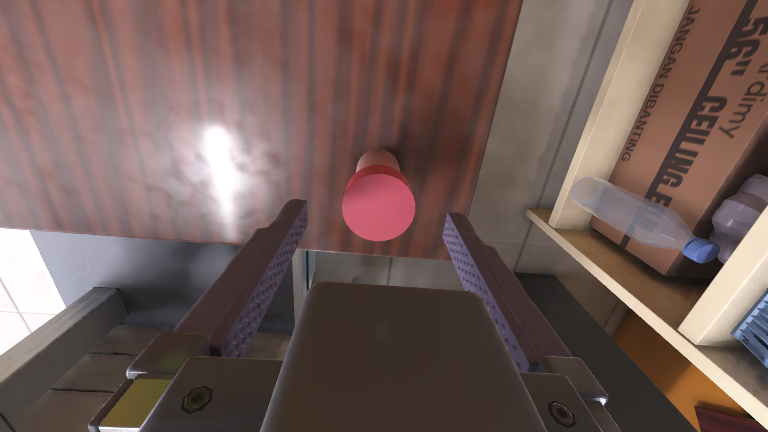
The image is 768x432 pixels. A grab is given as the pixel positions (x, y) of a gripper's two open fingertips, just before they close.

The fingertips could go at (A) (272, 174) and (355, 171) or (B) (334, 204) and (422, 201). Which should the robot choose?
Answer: B

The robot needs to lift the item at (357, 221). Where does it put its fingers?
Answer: [[332, 192], [423, 191]]

